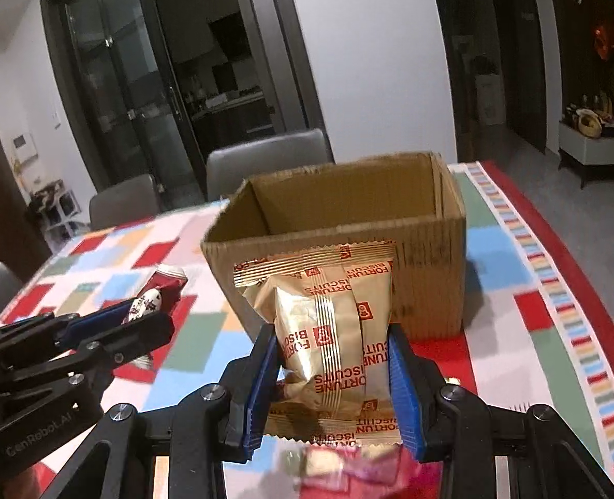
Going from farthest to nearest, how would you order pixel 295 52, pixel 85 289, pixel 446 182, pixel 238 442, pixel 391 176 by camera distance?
pixel 295 52 → pixel 85 289 → pixel 391 176 → pixel 446 182 → pixel 238 442

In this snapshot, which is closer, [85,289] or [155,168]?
[85,289]

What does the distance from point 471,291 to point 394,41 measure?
1.20 m

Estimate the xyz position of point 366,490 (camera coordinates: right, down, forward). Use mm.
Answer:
(43, 193, 198)

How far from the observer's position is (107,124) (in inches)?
63.35

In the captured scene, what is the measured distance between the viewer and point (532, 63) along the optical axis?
1870 millimetres

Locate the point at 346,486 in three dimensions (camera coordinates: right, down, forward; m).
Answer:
(0.028, 0.191, 0.203)

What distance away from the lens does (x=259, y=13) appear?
125.7 cm

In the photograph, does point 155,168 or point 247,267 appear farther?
point 155,168

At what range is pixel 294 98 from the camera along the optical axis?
1.41 meters

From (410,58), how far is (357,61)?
0.23 m

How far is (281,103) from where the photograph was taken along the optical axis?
155.0 centimetres

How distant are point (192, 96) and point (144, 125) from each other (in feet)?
7.41

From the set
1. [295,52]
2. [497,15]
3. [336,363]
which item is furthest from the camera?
[497,15]

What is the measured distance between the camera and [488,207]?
46.8 centimetres

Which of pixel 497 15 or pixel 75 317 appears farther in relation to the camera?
pixel 497 15

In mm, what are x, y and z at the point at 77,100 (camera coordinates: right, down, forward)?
(-1499, -942, 1496)

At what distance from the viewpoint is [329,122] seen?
135.7 cm

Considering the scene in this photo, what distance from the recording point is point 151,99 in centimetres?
149.6

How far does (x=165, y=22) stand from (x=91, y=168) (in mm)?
2424

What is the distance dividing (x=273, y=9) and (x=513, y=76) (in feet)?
8.47

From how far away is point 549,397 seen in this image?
0.20m

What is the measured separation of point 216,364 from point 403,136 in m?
1.29
